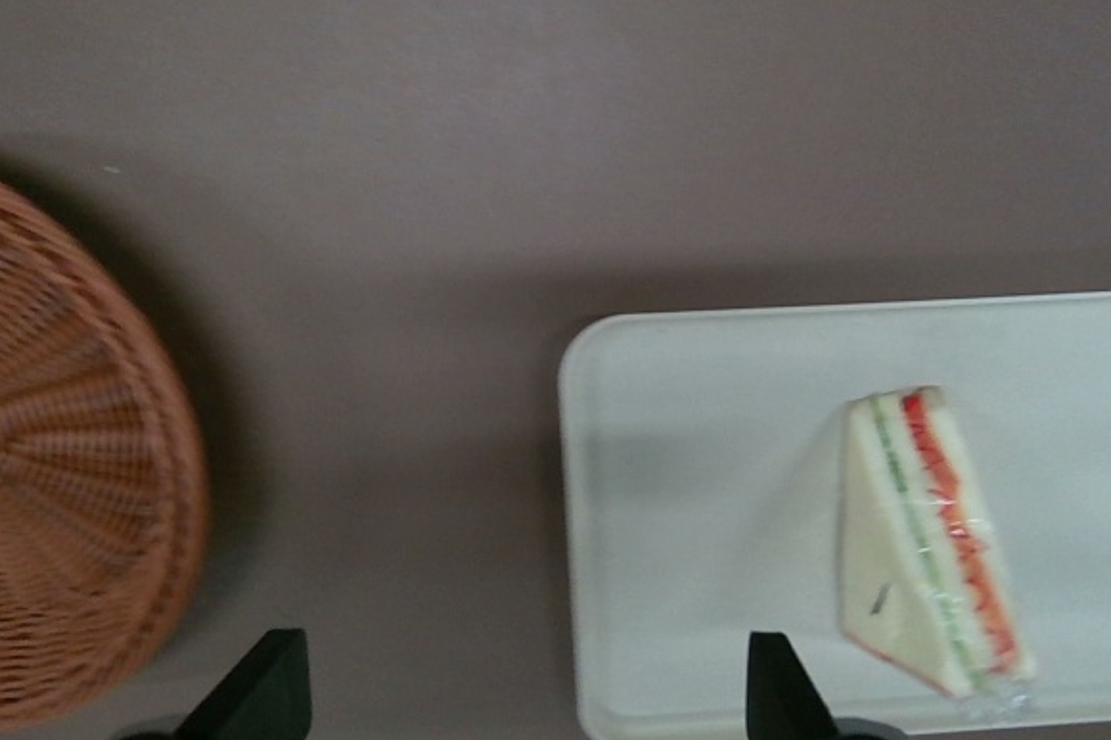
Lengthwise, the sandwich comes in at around 0.146 m.
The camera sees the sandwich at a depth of 0.345 m.
